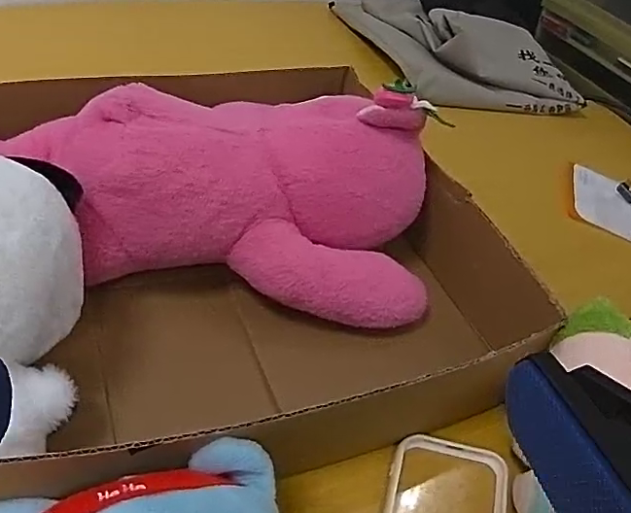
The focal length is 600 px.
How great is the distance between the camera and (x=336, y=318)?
0.41 metres

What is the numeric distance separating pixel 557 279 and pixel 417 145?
0.20 meters

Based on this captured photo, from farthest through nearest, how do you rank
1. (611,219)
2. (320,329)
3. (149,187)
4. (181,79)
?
(611,219), (181,79), (320,329), (149,187)

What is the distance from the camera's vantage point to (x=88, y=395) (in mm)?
338

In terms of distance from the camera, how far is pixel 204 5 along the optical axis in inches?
35.89

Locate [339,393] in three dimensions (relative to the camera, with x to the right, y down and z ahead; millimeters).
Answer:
(17, 90, 383)

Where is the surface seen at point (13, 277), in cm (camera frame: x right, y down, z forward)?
(-13.9, 1.3, 25.3)

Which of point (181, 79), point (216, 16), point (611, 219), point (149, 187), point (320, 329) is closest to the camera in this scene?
point (149, 187)

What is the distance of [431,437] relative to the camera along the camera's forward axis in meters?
0.37

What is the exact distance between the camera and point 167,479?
0.23 metres

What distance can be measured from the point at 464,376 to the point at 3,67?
2.074 ft

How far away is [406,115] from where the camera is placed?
0.42 meters

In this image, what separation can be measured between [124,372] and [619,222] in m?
0.54

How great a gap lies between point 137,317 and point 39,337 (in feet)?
0.39

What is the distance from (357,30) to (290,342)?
64.5cm

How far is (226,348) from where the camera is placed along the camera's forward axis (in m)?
0.39

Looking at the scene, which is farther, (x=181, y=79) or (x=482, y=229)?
(x=181, y=79)

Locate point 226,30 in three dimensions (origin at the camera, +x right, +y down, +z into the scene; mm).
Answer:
(-131, -334, 837)

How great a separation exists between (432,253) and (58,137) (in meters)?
0.31

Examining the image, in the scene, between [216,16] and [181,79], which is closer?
[181,79]

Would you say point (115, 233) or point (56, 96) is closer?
point (115, 233)

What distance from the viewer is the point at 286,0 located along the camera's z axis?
1.00 m

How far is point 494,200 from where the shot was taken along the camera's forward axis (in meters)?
0.61
